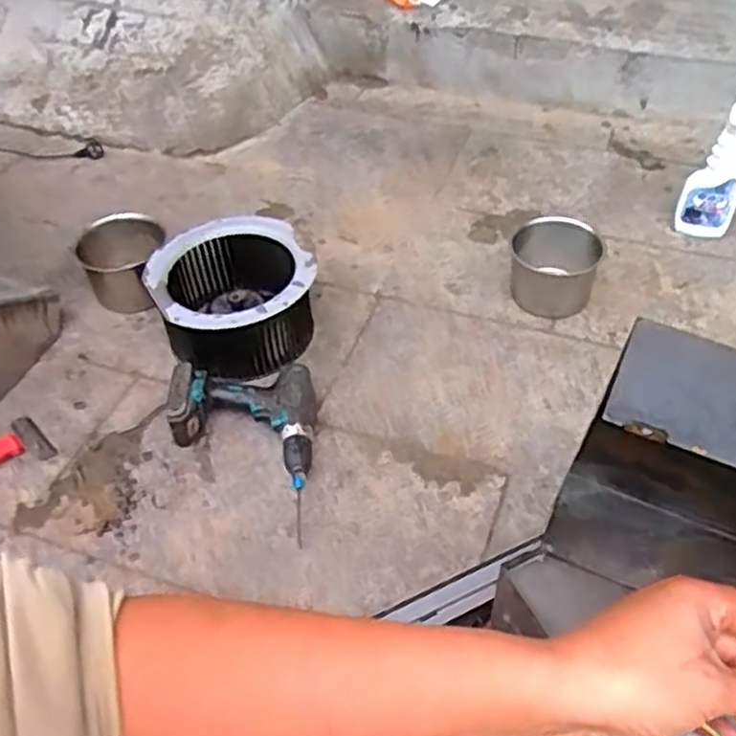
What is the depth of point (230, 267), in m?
1.145
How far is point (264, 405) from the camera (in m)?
1.042
